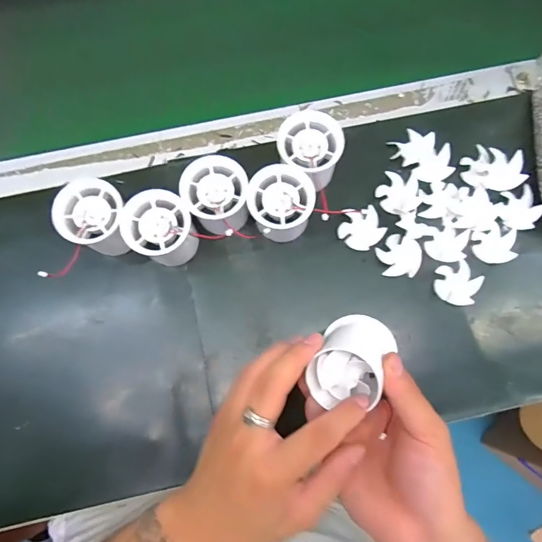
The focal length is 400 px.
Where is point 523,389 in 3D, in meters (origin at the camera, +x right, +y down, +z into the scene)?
(0.234, 0.111, 0.348)

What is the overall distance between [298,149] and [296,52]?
0.140m

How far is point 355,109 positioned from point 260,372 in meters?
0.301

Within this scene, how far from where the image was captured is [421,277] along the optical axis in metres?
0.375

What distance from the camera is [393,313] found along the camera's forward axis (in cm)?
37.4

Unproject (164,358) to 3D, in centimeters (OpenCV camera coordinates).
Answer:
(-9.7, 8.4, 37.2)

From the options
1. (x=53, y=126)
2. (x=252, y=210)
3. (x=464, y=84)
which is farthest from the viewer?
(x=53, y=126)

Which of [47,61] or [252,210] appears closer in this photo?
[252,210]

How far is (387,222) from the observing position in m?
0.385

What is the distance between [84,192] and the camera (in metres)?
0.362

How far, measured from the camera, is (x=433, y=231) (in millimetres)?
380

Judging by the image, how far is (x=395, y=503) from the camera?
249 millimetres

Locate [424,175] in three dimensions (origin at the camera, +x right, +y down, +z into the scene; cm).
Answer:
(15.2, -9.1, 39.0)

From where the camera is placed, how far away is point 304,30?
44.1cm

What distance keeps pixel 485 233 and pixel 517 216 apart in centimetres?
3.6

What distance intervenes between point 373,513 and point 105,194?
33.1 centimetres

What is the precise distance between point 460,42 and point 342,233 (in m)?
0.265

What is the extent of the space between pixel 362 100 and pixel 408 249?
0.169 m

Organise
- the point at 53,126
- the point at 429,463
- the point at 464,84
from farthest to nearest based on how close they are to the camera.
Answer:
the point at 53,126 → the point at 464,84 → the point at 429,463

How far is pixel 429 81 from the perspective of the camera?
0.427 metres

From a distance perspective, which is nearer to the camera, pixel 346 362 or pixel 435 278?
pixel 346 362

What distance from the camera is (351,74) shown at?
0.439 metres

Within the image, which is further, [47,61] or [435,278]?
[47,61]
